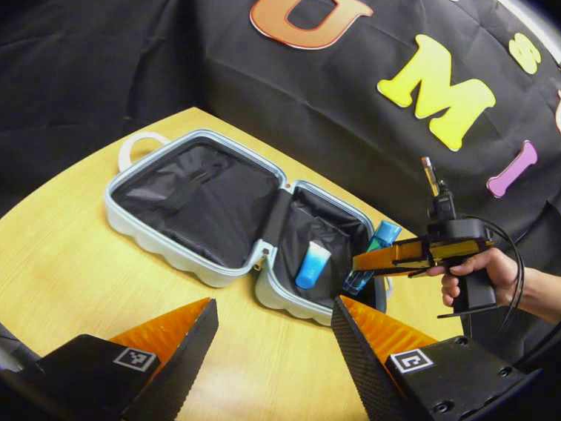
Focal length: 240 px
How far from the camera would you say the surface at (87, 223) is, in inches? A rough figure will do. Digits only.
10
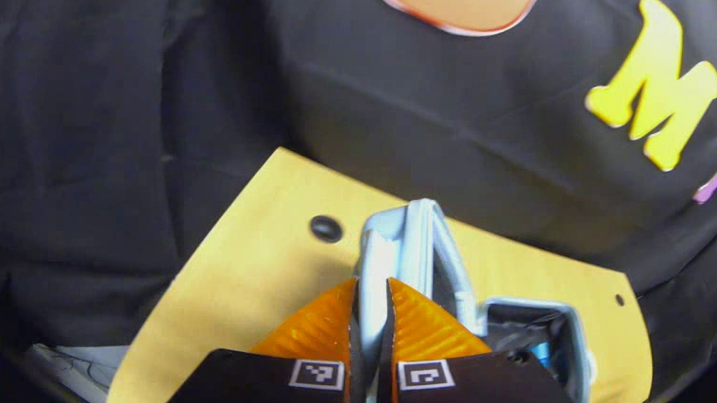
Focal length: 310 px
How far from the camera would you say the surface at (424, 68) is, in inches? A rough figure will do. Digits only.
16
